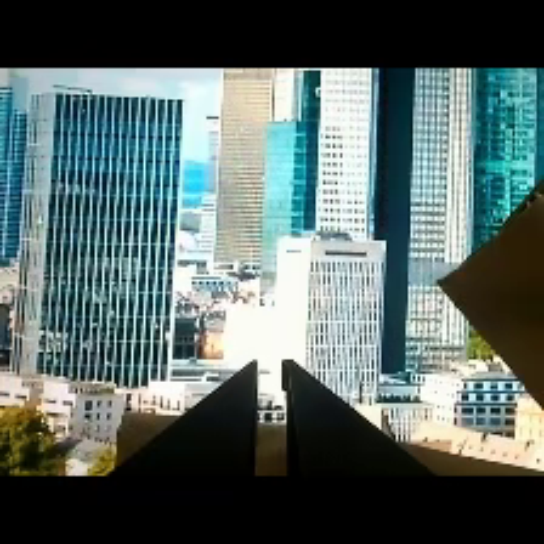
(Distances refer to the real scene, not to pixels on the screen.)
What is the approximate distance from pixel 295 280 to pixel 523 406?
15.6 cm

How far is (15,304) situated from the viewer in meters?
0.392

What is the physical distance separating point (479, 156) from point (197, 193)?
17.8cm

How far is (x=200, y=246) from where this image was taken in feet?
1.237

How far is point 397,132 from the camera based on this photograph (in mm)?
366

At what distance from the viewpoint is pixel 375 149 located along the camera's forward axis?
0.367m

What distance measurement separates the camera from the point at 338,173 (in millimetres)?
369

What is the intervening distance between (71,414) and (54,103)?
21.0 cm

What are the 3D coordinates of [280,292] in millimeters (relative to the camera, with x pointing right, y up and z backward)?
(17, -7, -369)

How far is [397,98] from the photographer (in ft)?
1.203

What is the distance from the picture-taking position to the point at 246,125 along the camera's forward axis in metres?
0.378

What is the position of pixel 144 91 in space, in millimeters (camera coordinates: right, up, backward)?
(-73, 128, -390)

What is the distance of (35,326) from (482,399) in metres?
0.289

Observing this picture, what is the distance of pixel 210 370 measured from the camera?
1.215 ft

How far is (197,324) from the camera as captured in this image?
14.72 inches

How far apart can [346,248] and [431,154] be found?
79 millimetres

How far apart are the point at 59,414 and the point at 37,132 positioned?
19.0 cm

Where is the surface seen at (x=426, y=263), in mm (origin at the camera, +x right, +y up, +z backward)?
(106, 12, -360)
